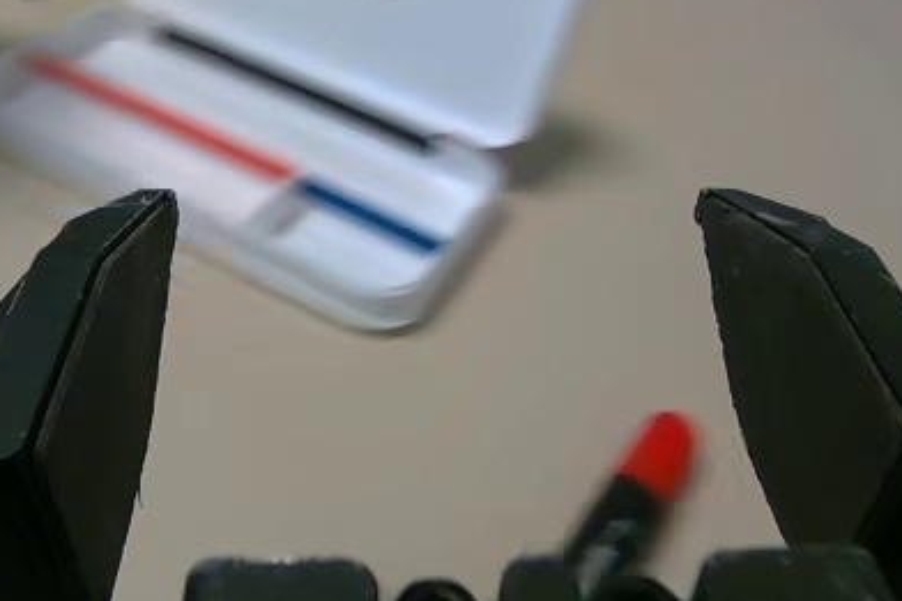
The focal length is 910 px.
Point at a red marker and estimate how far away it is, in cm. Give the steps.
Position in the image: (613, 539)
Edges: (604, 489), (659, 523)
Apparent size = √((659 − 604)² + (523 − 489)²) = 65 px
Real size ≈ 1.6 cm
Depth = focal length × real size / apparent size = 910 × 1.6 / 65 = 22.4 cm
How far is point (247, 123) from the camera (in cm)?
34.8
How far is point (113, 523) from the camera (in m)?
0.095
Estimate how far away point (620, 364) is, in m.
0.277
